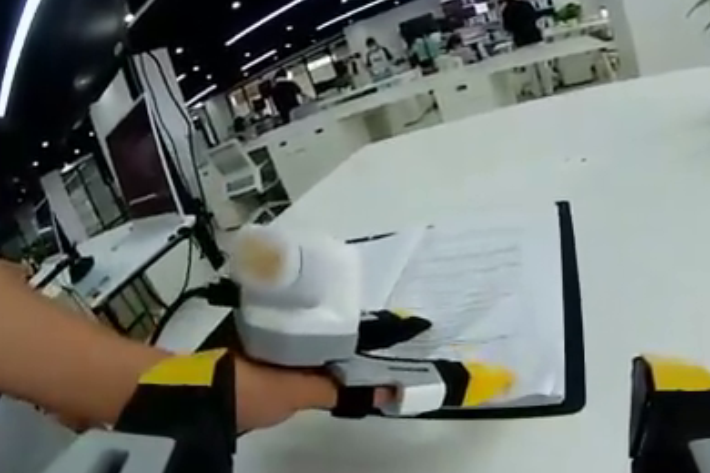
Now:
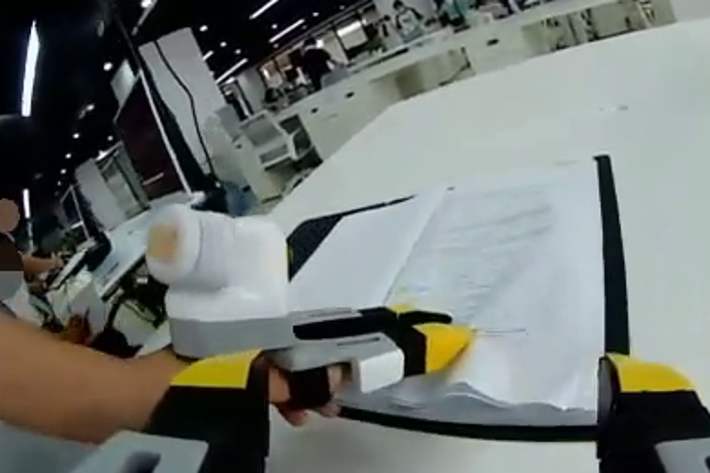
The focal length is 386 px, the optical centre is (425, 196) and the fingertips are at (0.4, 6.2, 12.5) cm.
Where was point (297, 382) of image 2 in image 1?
[346, 392]
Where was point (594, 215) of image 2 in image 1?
[555, 253]
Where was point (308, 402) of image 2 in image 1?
[348, 411]
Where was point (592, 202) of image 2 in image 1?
[554, 242]
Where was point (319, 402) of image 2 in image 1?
[360, 412]
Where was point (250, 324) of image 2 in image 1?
[327, 339]
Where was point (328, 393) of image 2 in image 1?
[372, 406]
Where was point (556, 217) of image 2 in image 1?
[523, 253]
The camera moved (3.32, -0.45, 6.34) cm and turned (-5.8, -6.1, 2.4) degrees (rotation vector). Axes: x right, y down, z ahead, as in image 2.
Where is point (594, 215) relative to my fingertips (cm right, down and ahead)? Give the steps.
Match in image 1: (555, 253)
Lens distortion: small
With the camera's turn undone = (555, 253) rotated by (5.8, 6.1, -2.4) degrees = (603, 209)
Parallax in x = 603 − 594 = 9 px, too small to triangulate
Depth by eye ≈ 30.8 cm
Right of the camera ≈ 14.4 cm
Down from the camera ≈ 1.6 cm
From the fingertips = (right, down, depth) − fingertips = (14.4, 1.6, 30.8) − (0.4, 6.2, 12.5) = (14.0, -4.6, 18.3) cm
Is that point where the fingertips would close? no
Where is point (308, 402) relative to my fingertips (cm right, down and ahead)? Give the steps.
Match in image 1: (348, 411)
Lens distortion: too large to triangulate
Depth by eye ≈ 17.5 cm
Right of the camera ≈ -6.2 cm
Down from the camera ≈ 10.8 cm
From the fingertips = (right, down, depth) − fingertips = (-6.2, 10.8, 17.5) − (0.4, 6.2, 12.5) = (-6.6, 4.6, 5.0) cm
Is that point where the fingertips would close? no
